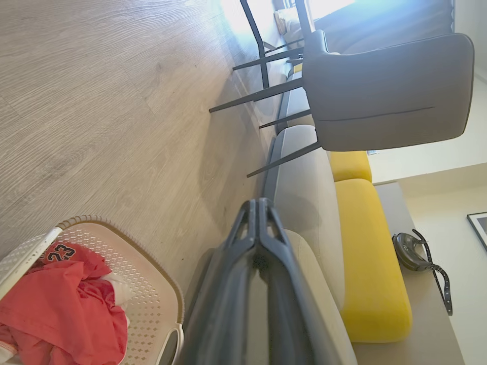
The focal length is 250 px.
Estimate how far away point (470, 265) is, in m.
1.871
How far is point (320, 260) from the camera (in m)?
0.971
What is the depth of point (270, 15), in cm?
267.3
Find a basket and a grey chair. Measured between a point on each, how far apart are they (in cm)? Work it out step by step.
Basket: at (153, 304), depth ≈ 47.3 cm
Grey chair: at (386, 92), depth ≈ 86.6 cm
Offset in the image plane ≈ 84.4 cm
Depth offset = 86.6 - 47.3 = 39.3 cm
Total distance = sqrt(offset in the image plane^2 + depth offset^2) = sqrt(84.4^2 + 39.3^2) = 93.1 cm
